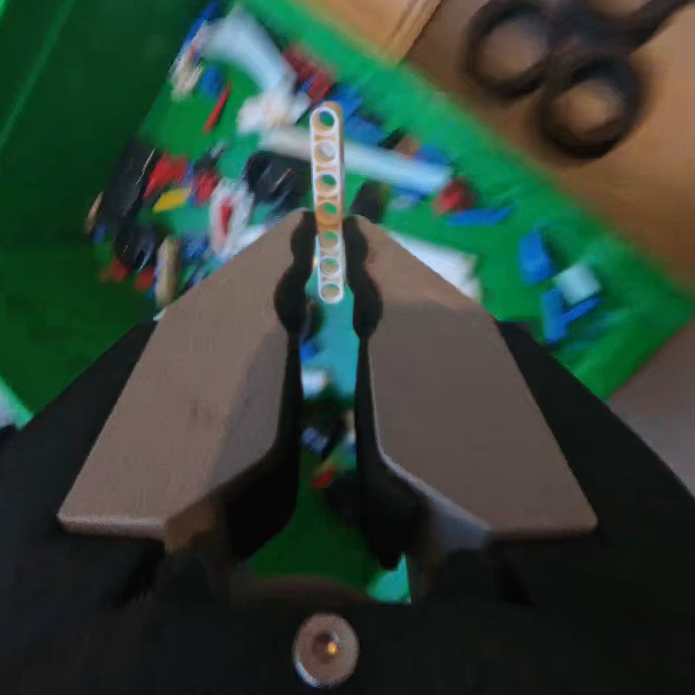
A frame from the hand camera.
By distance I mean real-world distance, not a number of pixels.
Straight-line distance, the point at 463,312 to the point at 279,308: 33 mm.
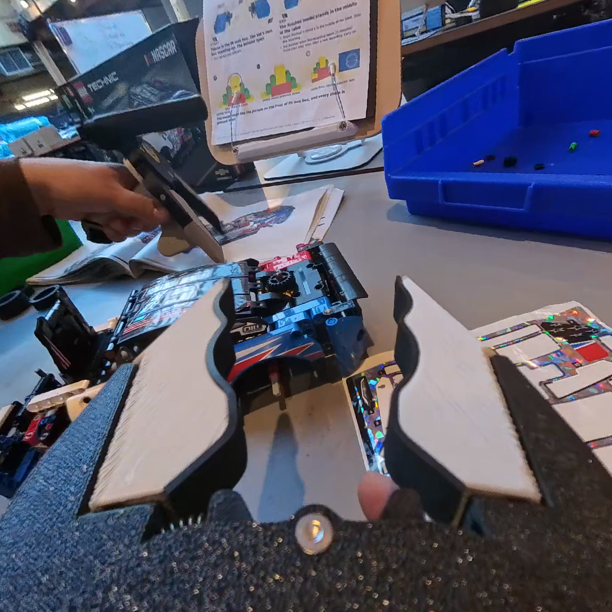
Straight-line distance, the point at 533,276 to the point at 416,1: 1719 mm.
